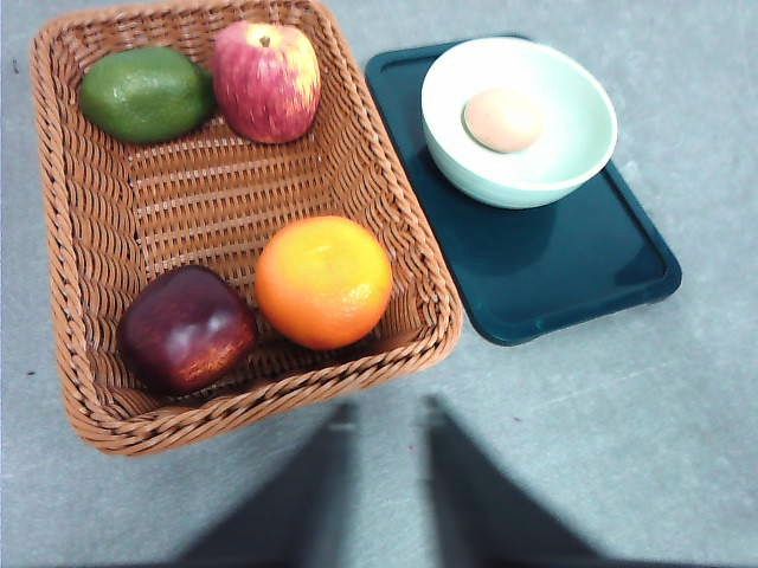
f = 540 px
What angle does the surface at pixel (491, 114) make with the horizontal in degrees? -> 31°
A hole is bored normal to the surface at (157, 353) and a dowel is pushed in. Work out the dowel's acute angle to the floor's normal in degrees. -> 38°
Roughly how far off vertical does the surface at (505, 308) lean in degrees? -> 87°
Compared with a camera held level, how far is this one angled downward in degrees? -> 62°
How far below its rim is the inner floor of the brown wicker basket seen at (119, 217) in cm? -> 6 centimeters
